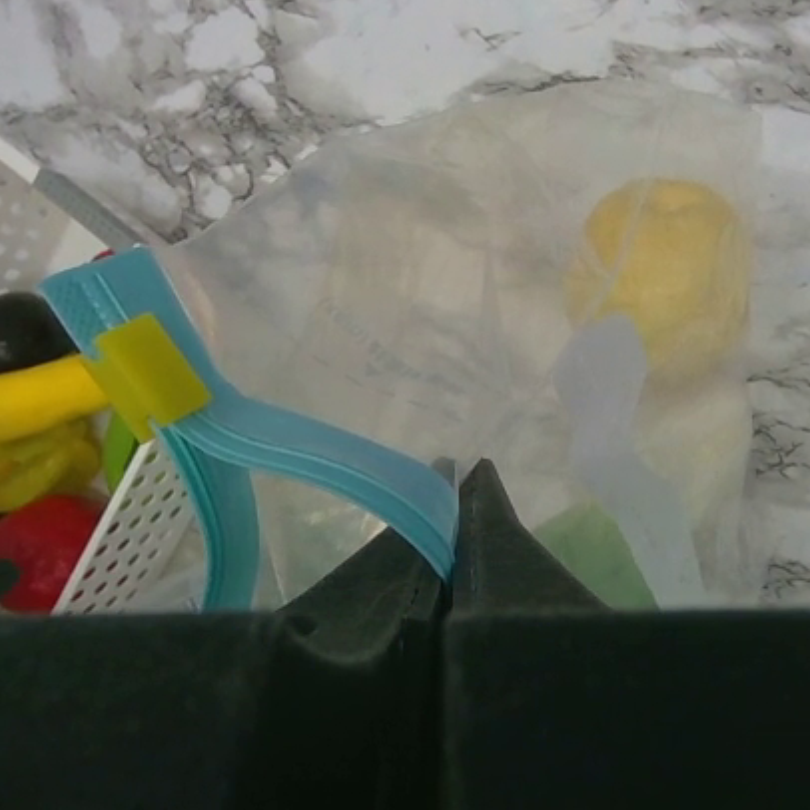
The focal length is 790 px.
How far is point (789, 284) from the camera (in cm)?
36.0
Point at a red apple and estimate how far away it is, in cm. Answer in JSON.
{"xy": [44, 535], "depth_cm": 43.3}
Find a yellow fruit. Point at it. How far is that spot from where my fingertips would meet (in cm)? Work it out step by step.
Where the fingertips would meet: at (463, 475), depth ≈ 14.9 cm
Yellow fruit: at (0, 407), depth ≈ 43.2 cm
Ahead = object depth - fingertip depth = 43.2 - 14.9 = 28.3 cm
Right of the fingertips ≈ -27.0 cm
Down from the fingertips ≈ 0.1 cm
Distance = √(ahead² + right² + down²) = √(28.3² + (-27.0)² + 0.1²) = 39.1 cm
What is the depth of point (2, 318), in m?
0.459
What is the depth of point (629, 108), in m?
0.386
